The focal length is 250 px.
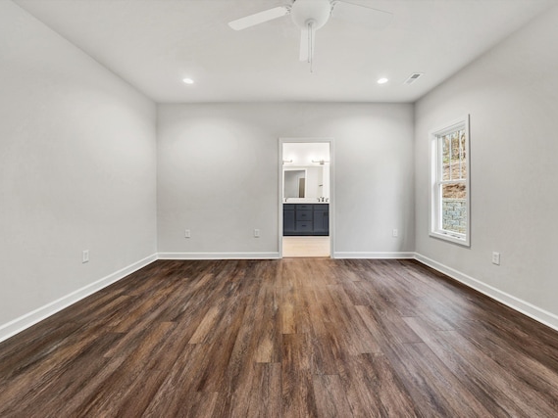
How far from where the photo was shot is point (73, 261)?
2.55 metres

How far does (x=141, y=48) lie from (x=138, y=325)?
2677mm

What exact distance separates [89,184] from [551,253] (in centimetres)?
438

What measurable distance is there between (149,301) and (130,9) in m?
2.60

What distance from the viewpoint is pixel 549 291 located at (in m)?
1.96

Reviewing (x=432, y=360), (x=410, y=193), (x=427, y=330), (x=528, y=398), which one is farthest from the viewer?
(x=410, y=193)

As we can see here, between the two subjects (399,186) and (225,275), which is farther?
(399,186)

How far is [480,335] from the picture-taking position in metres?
1.79

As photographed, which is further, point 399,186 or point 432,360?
point 399,186

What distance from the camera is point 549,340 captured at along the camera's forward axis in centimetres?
172

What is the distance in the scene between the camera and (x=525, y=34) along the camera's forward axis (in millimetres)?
2142

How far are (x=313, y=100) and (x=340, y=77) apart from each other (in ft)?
2.75

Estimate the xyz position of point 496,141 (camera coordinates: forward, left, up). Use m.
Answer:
(2.48, -2.23, 0.69)

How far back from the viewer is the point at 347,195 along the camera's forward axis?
4137 mm

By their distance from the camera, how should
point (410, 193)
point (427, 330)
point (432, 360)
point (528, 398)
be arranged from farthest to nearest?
point (410, 193), point (427, 330), point (432, 360), point (528, 398)

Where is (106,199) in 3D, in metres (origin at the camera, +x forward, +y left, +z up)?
(3.02, 2.03, 0.12)

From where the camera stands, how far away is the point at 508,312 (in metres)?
2.15

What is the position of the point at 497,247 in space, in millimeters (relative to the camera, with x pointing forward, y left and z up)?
(2469, -2231, -390)

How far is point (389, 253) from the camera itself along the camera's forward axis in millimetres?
4122

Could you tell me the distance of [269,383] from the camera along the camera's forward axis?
136 cm

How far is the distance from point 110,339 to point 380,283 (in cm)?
267

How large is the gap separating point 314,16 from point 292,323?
2.30 metres

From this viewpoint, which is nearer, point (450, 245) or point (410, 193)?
point (450, 245)
